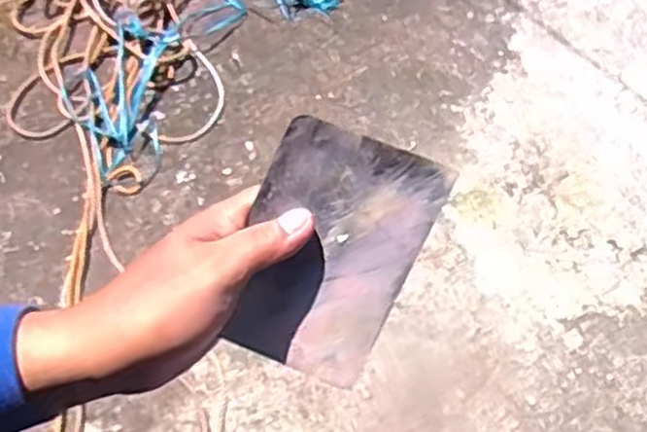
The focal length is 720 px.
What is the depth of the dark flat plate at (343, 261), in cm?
39.5
